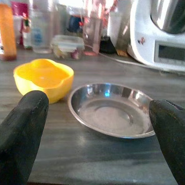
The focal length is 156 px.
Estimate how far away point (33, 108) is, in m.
0.08
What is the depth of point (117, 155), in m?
0.20
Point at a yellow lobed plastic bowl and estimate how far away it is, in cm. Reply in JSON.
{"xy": [43, 78], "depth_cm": 32.4}
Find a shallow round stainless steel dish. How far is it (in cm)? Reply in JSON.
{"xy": [112, 110], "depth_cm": 28.5}
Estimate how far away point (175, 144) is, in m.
0.07
